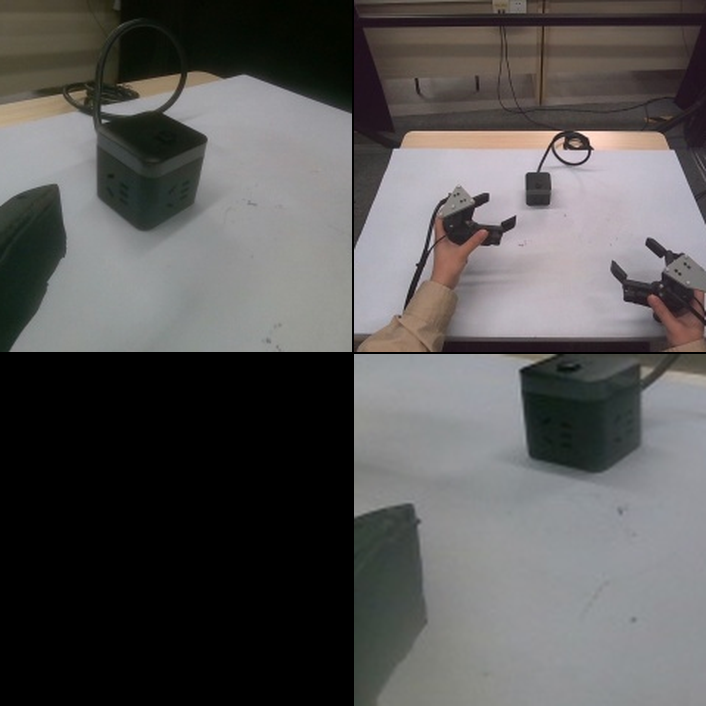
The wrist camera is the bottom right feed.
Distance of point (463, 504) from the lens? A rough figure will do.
Point (463, 504) sits about 31 centimetres away.
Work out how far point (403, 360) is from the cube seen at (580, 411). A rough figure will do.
~36 centimetres
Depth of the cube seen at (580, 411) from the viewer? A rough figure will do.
Estimated at 31 centimetres.
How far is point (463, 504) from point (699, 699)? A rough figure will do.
Approximately 18 centimetres.
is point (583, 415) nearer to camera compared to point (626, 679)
no
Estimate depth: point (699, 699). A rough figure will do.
It's roughly 18 centimetres from the lens.
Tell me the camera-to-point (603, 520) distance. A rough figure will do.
Close to 28 centimetres.
